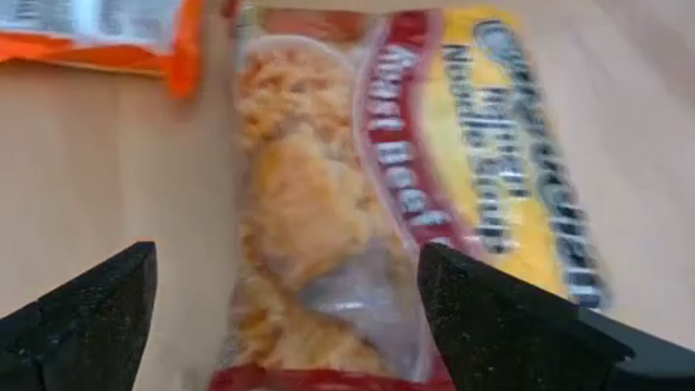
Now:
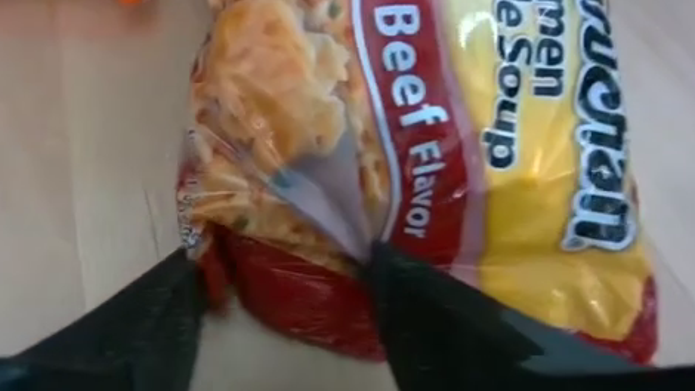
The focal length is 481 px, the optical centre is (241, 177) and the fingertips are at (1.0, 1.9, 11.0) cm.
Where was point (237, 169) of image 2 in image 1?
[274, 288]
